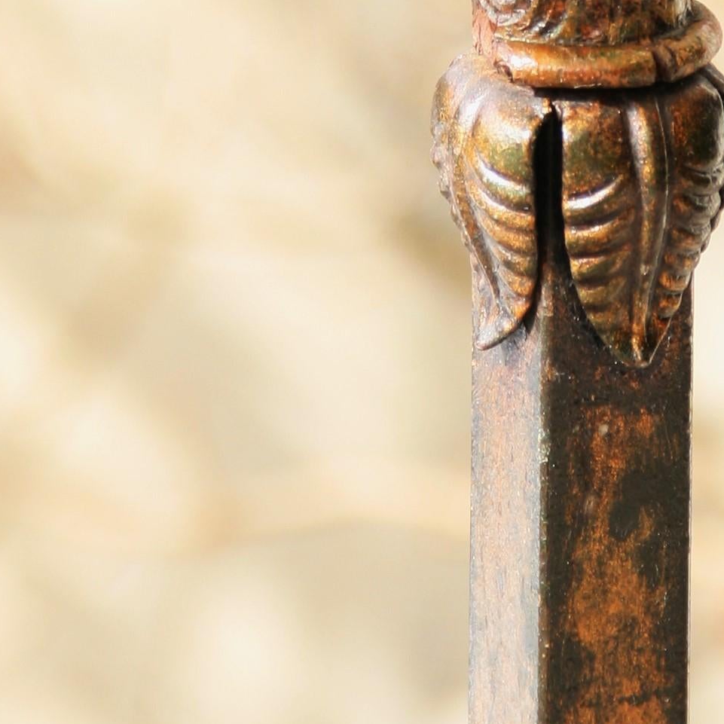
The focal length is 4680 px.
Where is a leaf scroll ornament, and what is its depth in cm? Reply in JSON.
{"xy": [604, 196], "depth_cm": 69.0}
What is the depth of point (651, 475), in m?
0.708
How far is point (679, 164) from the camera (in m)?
0.699
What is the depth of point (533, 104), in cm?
69.6
